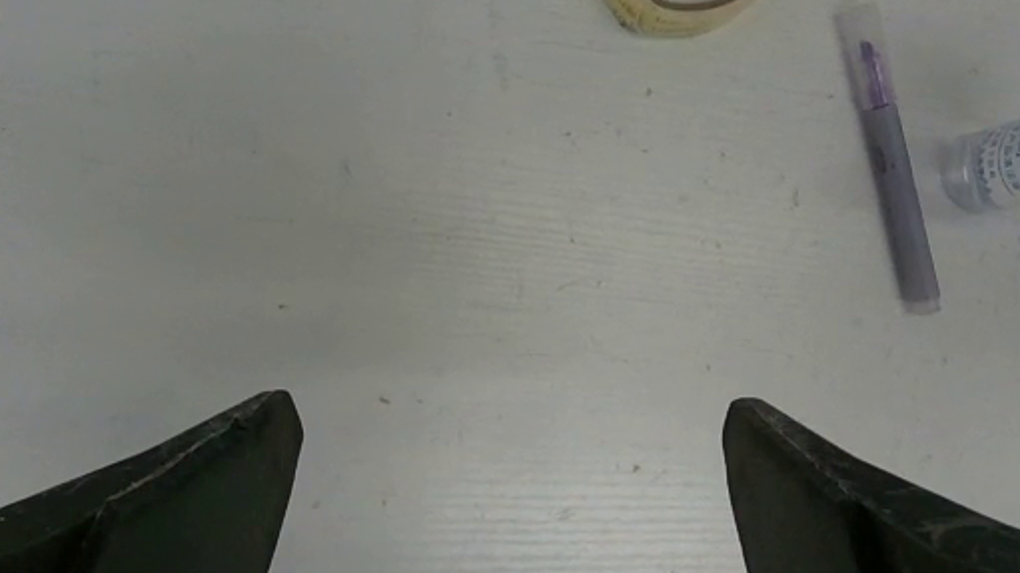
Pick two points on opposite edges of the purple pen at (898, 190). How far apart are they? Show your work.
Actual span ≈ 12.2 cm
Opposite edges: (854, 5), (928, 312)
Apparent span = √((928 - 854)² + (312 - 5)²) = 316 px
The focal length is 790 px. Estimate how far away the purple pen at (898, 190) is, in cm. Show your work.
Distance = focal length · actual span / apparent span = 790 · 12.2 / 316 = 30.5 cm
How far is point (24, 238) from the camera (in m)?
0.254
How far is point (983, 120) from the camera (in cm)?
31.0
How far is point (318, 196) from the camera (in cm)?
26.9
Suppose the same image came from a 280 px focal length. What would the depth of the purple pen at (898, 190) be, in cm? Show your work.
Distance = focal length · actual span / apparent span = 280 · 12.2 / 316 = 10.8 cm
